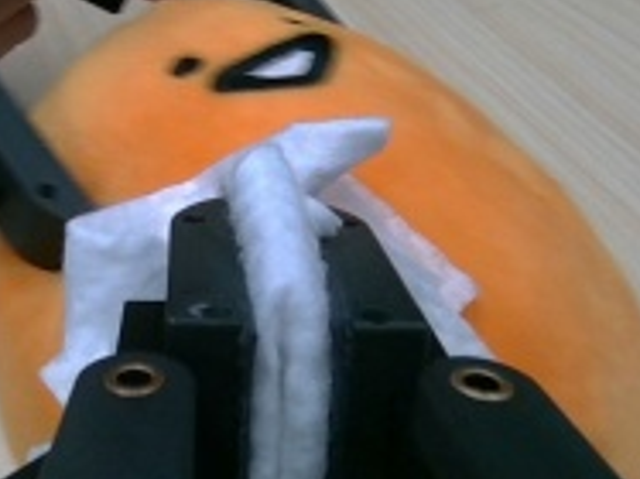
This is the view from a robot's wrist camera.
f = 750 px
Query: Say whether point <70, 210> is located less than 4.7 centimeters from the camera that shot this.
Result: no
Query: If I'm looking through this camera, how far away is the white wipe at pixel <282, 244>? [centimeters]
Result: approximately 8.5 centimeters
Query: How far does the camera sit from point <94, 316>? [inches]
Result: approximately 3.9 inches
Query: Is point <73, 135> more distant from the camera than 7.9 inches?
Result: no
